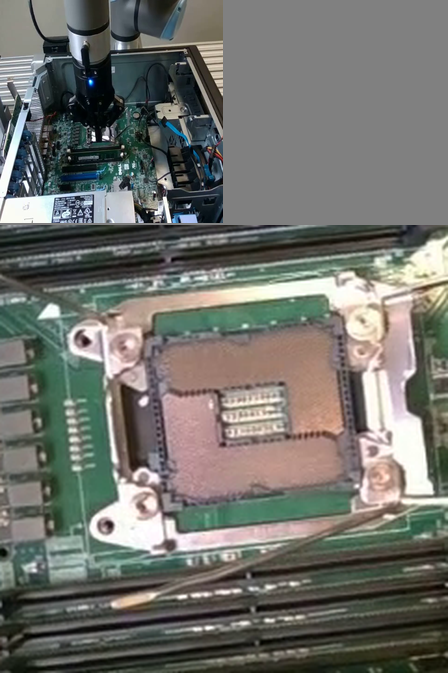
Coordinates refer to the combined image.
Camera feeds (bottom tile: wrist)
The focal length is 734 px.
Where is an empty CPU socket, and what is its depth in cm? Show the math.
Location: (250, 419)
Opposite edges: (161, 422), (350, 404)
Size in pixels = sqrt((350 - 161)^2 + (422 - 404)^2) = 190 px
Actual size: about 5.6 cm
Depth = focal length * actual size / size in pixels = 734 * 5.6 / 190 = 21.6 cm
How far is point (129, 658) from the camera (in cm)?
21.9
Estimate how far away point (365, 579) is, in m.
0.219
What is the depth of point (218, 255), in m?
0.217
